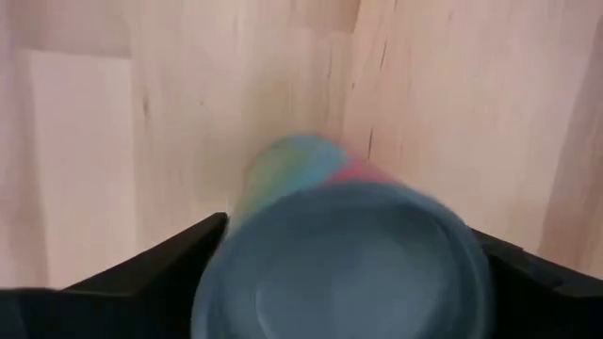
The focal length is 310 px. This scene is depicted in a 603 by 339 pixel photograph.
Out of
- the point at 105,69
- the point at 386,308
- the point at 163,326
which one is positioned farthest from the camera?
the point at 105,69

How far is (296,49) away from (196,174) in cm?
7.2

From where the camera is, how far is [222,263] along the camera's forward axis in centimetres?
7.2

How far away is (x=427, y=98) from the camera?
0.142 meters

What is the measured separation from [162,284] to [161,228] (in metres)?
0.090

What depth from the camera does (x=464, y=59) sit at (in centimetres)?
13.9

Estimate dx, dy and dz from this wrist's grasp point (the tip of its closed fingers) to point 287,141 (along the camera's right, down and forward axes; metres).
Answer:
(-0.016, -0.032, 0.031)

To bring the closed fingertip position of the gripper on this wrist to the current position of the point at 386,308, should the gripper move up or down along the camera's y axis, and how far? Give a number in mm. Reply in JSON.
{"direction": "down", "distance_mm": 21}

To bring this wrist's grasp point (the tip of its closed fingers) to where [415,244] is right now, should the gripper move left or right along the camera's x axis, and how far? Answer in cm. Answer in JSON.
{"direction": "right", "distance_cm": 2.1}

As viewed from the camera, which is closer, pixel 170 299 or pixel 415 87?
pixel 170 299

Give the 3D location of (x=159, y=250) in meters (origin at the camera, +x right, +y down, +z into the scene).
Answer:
(-0.034, 0.019, 0.075)

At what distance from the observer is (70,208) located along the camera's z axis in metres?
0.140

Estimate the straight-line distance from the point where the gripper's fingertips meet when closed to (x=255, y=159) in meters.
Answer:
0.051

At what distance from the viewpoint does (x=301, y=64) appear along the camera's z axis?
0.440 feet

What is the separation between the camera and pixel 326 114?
14.0 cm

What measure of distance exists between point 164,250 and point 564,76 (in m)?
0.188

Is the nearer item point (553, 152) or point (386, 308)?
point (386, 308)

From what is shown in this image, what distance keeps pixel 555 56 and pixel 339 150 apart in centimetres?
11.2

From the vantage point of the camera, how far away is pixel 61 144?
0.437 ft

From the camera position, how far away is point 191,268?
0.250ft

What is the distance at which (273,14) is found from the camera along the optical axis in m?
0.129

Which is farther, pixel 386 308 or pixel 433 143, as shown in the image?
pixel 433 143

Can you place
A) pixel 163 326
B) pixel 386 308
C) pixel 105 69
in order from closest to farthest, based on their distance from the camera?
pixel 163 326, pixel 386 308, pixel 105 69

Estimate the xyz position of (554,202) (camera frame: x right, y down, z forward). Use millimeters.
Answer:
(136, 17, 161)

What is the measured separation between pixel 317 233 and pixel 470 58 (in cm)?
11.7

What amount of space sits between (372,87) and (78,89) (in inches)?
5.05

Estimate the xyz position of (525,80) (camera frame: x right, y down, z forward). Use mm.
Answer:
(108, -44, 144)
